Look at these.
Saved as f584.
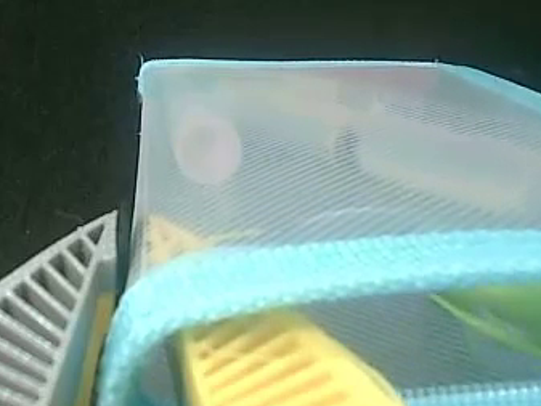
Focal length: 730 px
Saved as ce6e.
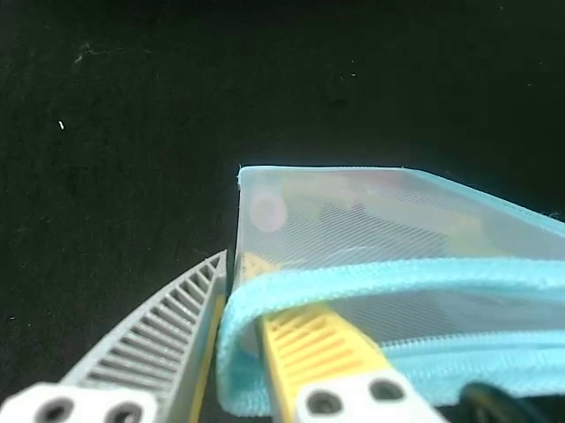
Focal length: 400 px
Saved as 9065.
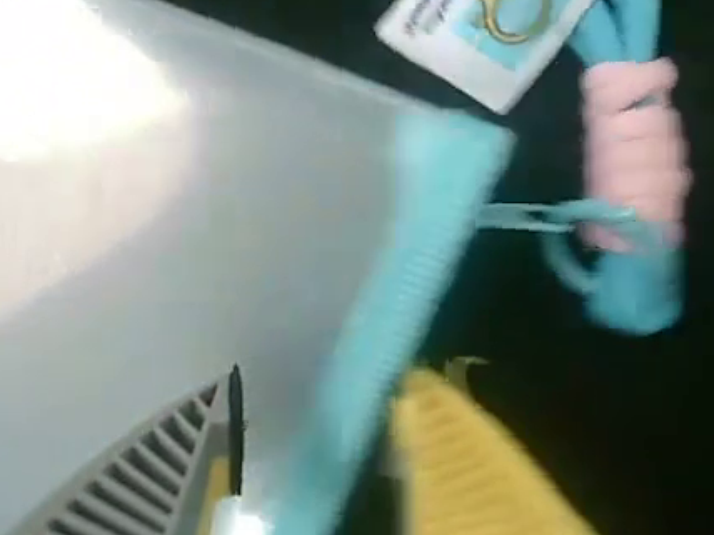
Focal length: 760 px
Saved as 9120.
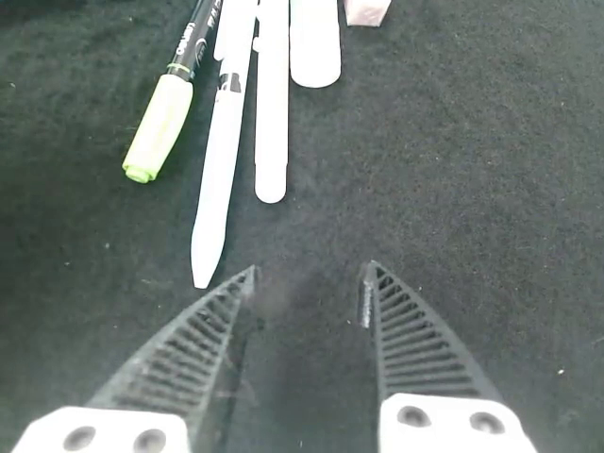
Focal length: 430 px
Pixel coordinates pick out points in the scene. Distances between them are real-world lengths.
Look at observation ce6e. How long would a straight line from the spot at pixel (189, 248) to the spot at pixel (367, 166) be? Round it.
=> 0.14 m.
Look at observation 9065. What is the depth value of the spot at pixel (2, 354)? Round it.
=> 0.17 m.
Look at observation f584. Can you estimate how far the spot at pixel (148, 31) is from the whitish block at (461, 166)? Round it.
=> 0.14 m.
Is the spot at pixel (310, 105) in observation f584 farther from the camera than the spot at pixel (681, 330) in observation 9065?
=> Yes.
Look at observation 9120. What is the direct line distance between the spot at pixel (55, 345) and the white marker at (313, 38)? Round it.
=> 0.14 m.
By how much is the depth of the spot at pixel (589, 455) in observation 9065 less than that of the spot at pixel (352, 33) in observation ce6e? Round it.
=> 0.17 m.
